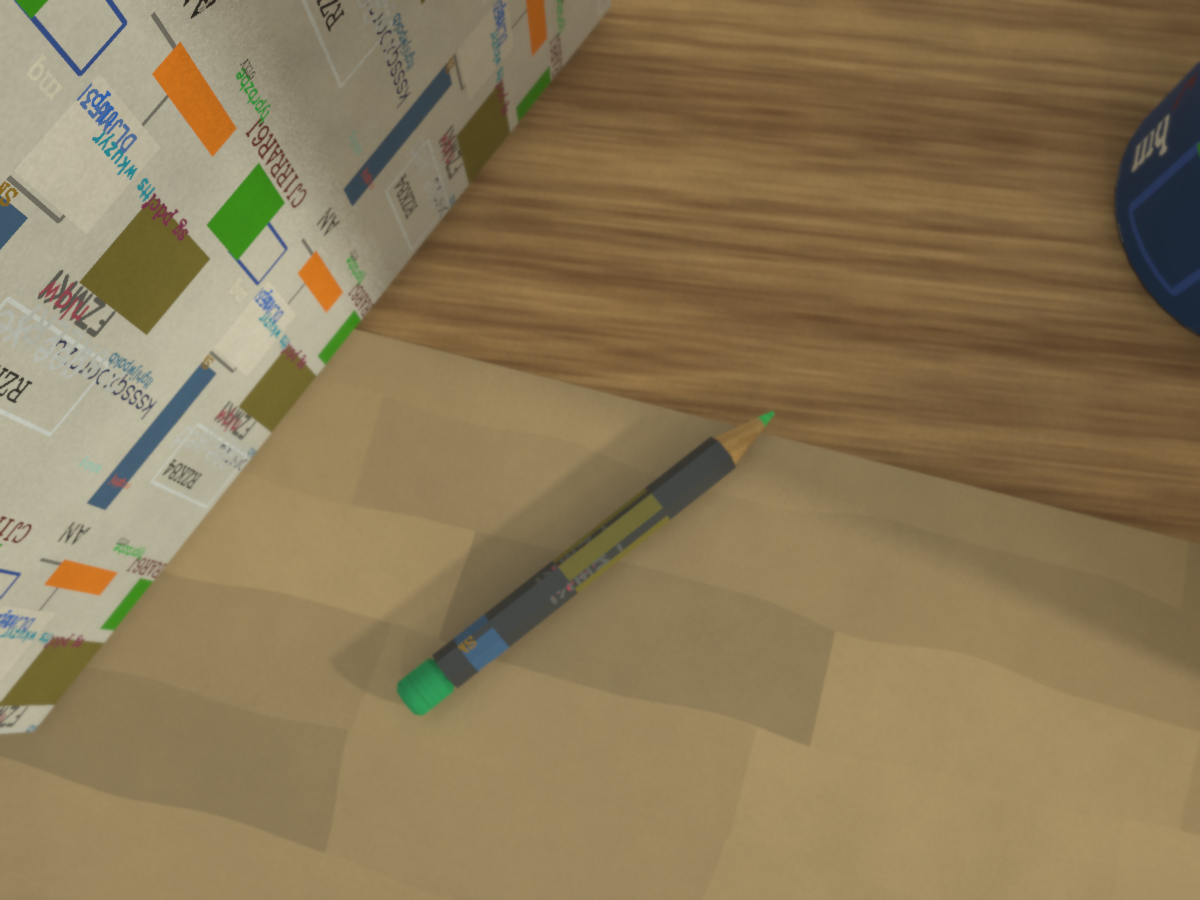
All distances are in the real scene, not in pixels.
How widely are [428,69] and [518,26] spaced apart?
3.0 cm

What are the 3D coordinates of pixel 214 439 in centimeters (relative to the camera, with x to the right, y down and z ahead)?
(-7.3, -0.2, 21.9)

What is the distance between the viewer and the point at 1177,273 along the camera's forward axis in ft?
0.77

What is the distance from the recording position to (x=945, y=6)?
26.5cm

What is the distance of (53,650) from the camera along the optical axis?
21.4 centimetres

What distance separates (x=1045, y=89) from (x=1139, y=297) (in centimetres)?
5.2

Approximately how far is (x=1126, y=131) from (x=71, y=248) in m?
0.22

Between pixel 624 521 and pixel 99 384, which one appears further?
pixel 624 521

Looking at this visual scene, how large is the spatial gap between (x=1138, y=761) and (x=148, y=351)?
198 mm

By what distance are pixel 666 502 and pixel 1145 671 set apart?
102 millimetres

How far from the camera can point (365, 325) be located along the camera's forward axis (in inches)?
9.84

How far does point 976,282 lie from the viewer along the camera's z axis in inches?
9.90

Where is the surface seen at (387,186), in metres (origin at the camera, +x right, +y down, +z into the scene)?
(-0.040, -0.049, 0.217)

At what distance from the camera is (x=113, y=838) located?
0.741 feet

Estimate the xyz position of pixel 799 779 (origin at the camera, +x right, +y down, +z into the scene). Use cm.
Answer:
(3.9, 6.5, 22.8)

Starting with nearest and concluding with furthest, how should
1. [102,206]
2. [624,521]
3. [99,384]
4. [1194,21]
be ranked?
[102,206] < [99,384] < [624,521] < [1194,21]

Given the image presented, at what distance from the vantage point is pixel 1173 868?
0.22 m

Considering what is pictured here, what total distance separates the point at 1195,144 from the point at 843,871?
15.3 cm

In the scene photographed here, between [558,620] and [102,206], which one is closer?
[102,206]

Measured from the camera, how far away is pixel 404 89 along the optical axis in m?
0.20

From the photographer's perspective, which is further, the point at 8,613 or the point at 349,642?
the point at 349,642

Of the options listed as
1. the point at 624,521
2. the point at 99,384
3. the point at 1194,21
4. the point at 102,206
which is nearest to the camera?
the point at 102,206

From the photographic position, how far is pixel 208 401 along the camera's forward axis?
20.7 centimetres
